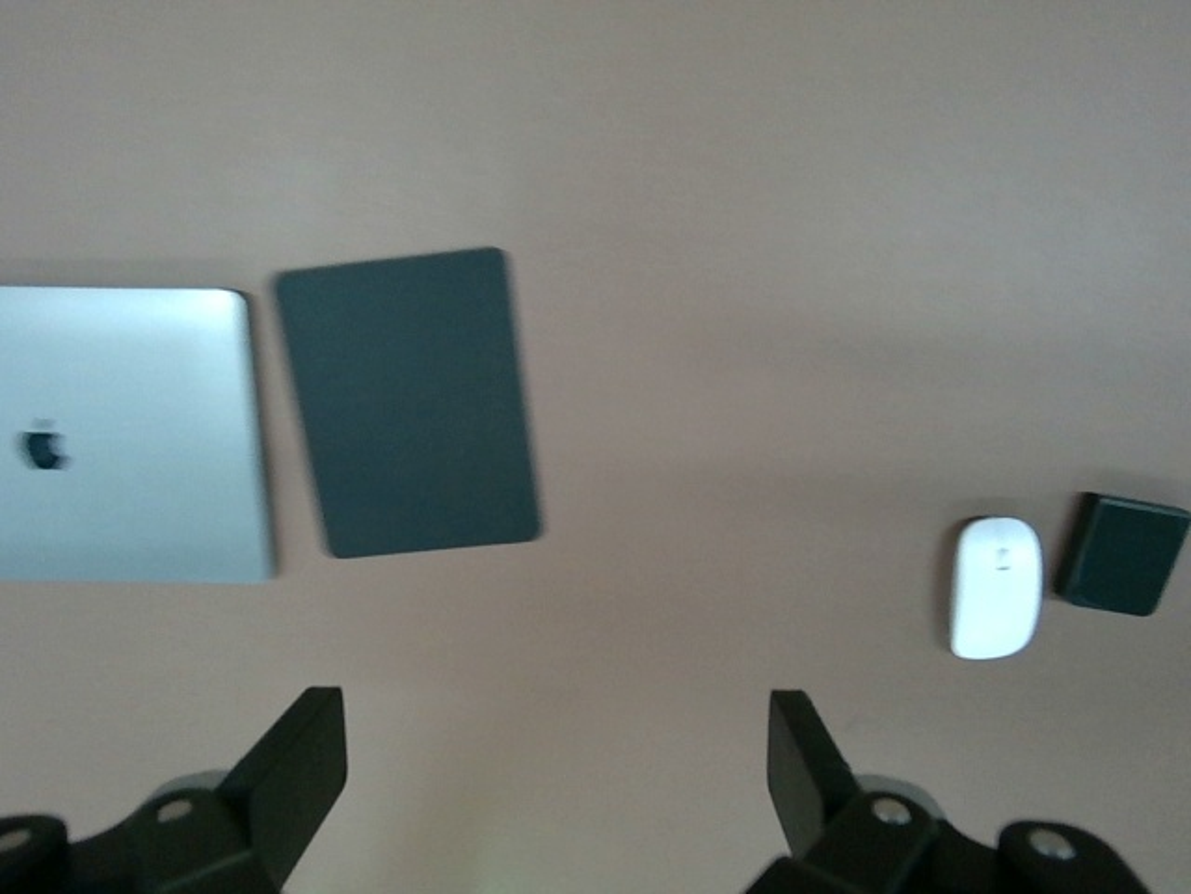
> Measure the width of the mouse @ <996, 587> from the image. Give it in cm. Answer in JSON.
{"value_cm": 6.5}
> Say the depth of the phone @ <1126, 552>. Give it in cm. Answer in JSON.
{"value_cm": 52.6}
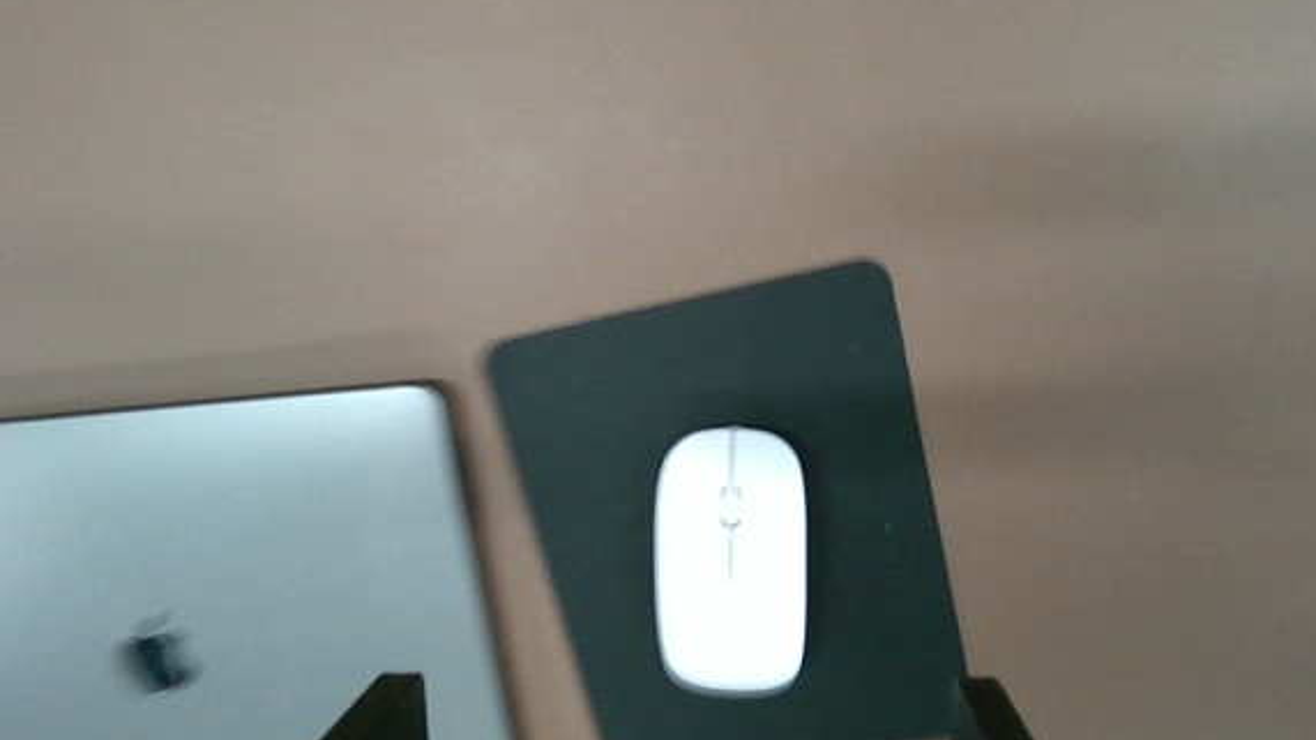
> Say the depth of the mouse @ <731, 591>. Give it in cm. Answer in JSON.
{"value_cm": 34.6}
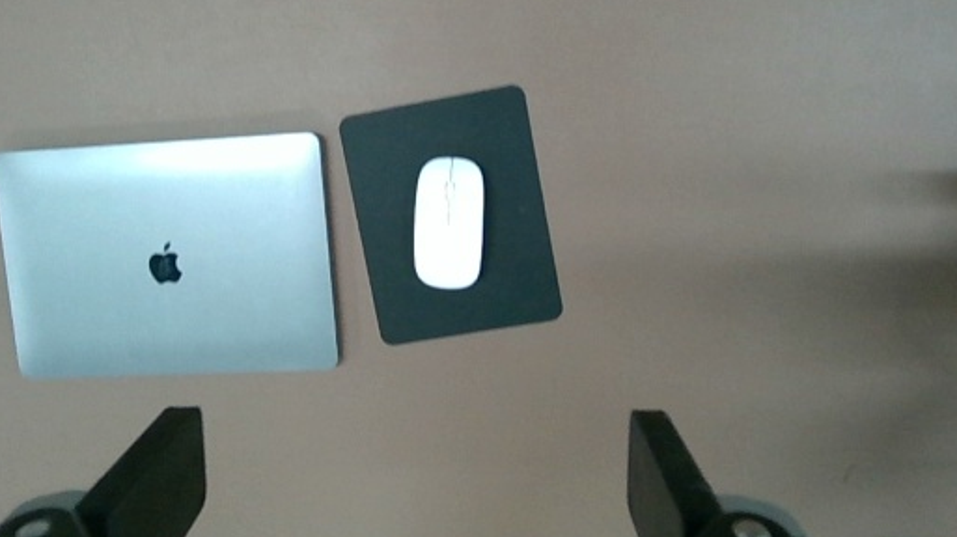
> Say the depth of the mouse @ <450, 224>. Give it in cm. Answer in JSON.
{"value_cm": 61.3}
